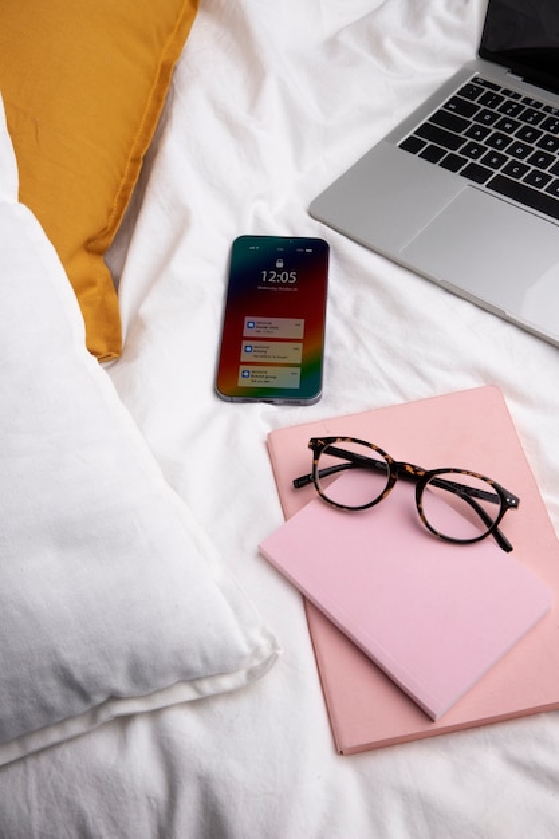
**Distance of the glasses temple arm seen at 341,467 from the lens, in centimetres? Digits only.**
85.0

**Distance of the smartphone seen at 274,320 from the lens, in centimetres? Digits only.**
93.4

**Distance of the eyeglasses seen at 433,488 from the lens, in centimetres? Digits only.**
83.9

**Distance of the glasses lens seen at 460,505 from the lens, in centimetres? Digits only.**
83.2

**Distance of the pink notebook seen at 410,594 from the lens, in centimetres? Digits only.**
78.6

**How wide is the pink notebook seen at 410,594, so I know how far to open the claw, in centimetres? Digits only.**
13.4

